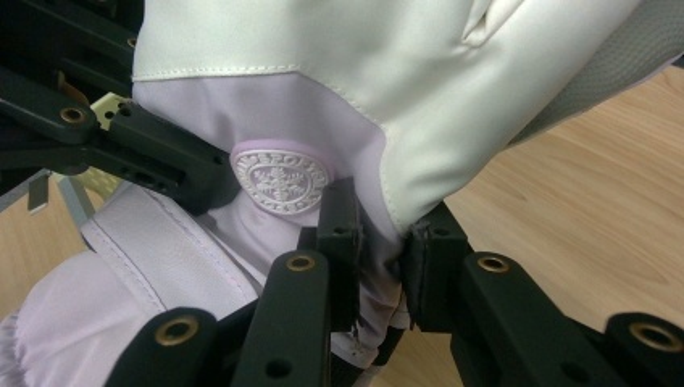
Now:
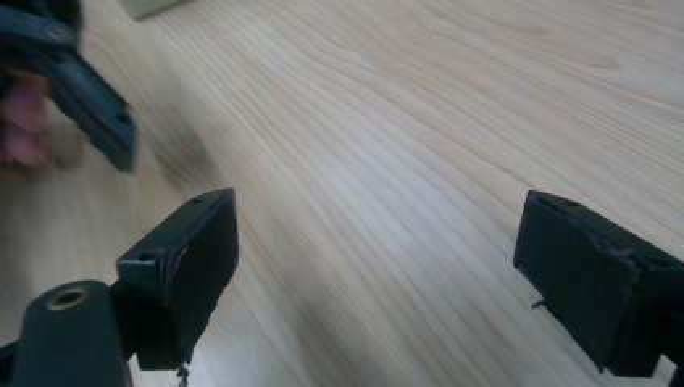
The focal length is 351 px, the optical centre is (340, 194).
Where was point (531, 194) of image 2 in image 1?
on the gripper
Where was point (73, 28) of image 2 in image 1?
moved
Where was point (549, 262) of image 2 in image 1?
on the gripper
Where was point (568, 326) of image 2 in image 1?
on the gripper
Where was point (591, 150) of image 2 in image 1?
out of view
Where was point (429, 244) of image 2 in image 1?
out of view
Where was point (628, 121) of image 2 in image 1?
out of view
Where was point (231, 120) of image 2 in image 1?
out of view
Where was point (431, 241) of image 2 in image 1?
out of view
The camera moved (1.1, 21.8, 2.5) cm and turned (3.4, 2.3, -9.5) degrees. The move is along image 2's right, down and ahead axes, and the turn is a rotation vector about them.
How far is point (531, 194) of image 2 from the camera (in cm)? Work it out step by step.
In image 1: it moves with the camera, so can't triangulate
Depth by eye ~ 9.0 cm
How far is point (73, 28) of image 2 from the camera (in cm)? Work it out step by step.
In image 1: it moved, so can't triangulate
Depth by eye ~ 12.5 cm
